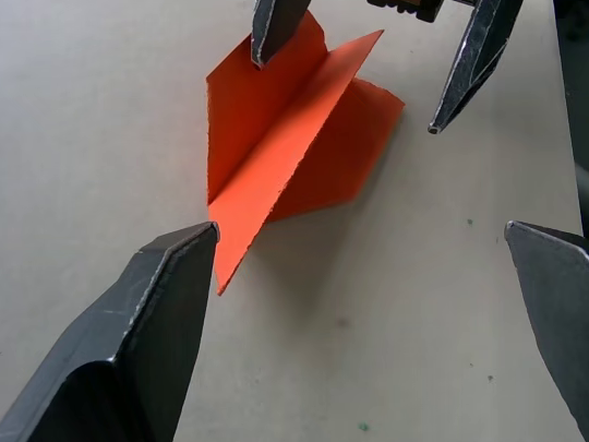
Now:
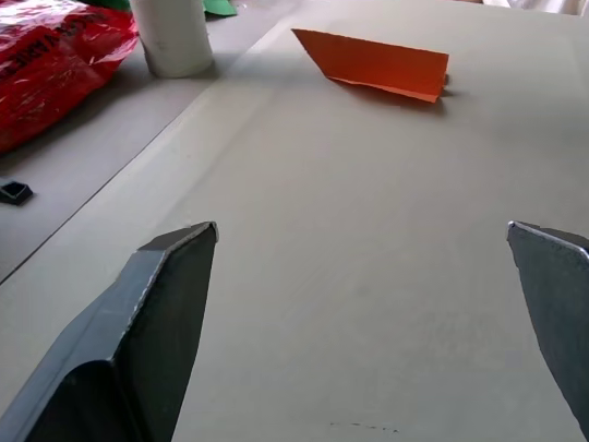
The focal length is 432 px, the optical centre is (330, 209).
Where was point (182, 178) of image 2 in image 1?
out of view
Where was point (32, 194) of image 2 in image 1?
out of view
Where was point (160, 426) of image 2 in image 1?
on the gripper
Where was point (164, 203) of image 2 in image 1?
out of view
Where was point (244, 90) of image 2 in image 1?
out of view
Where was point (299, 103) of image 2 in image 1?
out of view
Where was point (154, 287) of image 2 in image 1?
on the gripper
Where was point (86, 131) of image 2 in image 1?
out of view
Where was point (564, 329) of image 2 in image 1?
on the gripper
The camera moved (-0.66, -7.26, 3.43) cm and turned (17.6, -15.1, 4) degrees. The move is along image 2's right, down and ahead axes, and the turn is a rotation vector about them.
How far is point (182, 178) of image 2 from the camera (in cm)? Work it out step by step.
In image 1: out of view, so can't triangulate
Depth by eye ≈ 29.7 cm
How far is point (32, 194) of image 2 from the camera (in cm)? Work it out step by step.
In image 1: out of view, so can't triangulate
Depth by eye ≈ 28.4 cm
